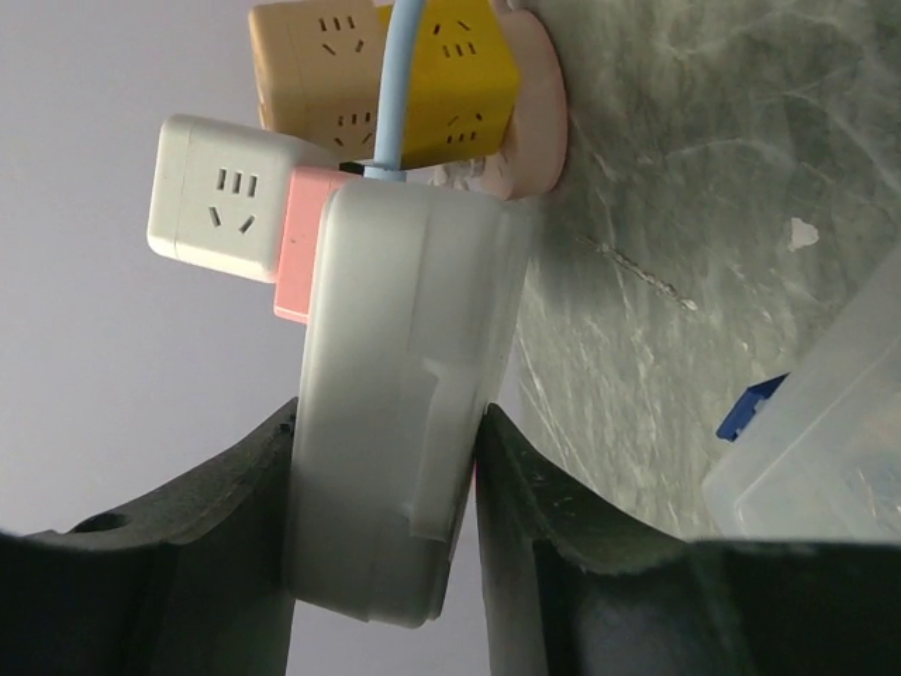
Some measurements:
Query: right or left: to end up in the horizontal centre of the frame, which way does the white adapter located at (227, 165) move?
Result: Right.
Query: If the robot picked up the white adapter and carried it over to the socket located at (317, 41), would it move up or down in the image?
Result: Up.
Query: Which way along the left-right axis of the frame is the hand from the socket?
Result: Right.
